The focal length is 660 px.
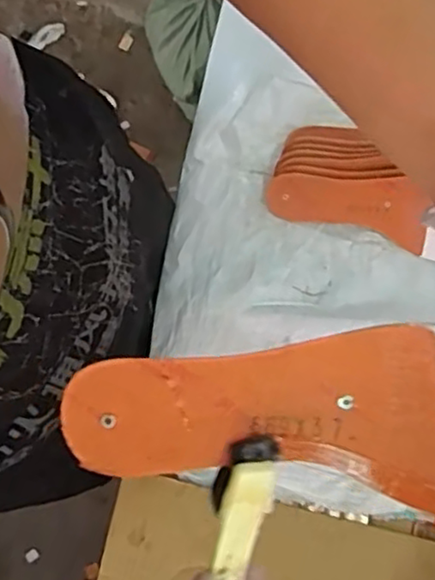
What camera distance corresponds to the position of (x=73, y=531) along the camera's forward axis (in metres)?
1.37

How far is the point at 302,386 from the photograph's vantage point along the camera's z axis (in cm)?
28.9

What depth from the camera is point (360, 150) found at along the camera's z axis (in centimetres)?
68.9

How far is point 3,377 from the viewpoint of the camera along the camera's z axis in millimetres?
340

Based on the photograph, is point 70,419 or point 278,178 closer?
point 70,419

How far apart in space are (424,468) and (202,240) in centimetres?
45.9

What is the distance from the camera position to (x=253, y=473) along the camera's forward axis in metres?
0.27

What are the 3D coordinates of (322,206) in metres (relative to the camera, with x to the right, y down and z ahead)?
(0.113, -0.090, 0.708)

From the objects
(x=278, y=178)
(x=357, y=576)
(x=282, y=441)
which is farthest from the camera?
(x=278, y=178)

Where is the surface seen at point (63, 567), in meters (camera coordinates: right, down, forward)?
(-0.321, 0.579, 1.343)

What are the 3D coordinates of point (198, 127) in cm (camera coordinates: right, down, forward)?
(-2.1, -18.1, 73.9)

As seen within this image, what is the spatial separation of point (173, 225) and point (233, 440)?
1.475 ft

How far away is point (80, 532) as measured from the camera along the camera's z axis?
1370mm

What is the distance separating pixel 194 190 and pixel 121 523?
0.36m

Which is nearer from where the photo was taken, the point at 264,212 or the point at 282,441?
the point at 282,441

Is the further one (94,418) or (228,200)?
(228,200)

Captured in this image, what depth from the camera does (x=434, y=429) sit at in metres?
0.29

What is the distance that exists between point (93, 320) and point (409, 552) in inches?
16.24

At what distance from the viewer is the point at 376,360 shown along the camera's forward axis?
0.29 metres

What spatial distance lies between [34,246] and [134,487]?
0.37m

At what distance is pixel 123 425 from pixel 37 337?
0.280 ft

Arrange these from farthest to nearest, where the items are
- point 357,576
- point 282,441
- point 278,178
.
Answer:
point 278,178
point 357,576
point 282,441

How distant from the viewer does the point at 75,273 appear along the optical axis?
1.243ft
